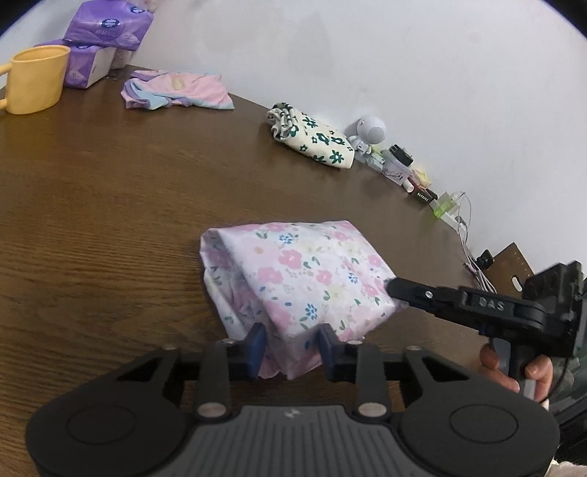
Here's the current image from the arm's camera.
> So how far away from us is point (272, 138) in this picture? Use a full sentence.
The camera sees point (272, 138) at a depth of 46.0 centimetres.
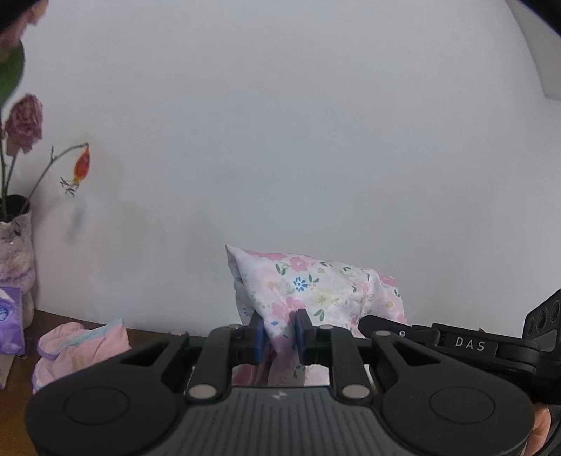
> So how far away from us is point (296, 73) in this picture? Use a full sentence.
The camera sees point (296, 73) at a depth of 39.4 centimetres.
